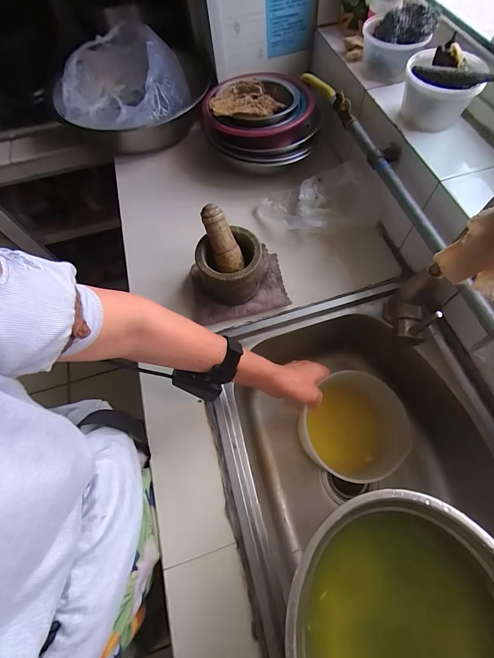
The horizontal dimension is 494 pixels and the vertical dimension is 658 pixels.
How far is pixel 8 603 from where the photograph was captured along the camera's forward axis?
0.222 m

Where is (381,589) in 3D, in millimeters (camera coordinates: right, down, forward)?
(142, 267, 340)

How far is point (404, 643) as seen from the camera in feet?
1.052

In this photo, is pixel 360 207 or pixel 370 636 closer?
pixel 370 636

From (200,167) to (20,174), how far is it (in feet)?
1.634

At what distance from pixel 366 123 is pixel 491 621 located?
29.21 inches

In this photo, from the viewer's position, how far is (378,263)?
0.633 metres

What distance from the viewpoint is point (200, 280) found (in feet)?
1.799

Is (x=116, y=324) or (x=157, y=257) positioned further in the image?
(x=157, y=257)

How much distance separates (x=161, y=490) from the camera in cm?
46.8

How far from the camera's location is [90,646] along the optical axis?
0.305 meters

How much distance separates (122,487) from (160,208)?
632mm

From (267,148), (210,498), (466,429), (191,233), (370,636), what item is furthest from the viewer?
(191,233)

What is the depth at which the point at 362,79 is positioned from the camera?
0.556 metres

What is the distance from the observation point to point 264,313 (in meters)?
0.555

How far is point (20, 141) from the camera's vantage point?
0.788 m

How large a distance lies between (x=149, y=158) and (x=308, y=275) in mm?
508

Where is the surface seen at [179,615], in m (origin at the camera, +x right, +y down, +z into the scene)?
(-0.081, 0.353, 0.429)

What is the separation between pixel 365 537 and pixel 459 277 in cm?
29.4

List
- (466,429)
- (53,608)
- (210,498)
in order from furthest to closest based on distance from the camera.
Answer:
(466,429)
(210,498)
(53,608)

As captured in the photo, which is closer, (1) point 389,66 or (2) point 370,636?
(2) point 370,636

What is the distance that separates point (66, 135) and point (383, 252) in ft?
2.586

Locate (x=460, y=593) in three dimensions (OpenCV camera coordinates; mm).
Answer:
(215, 261, 322)
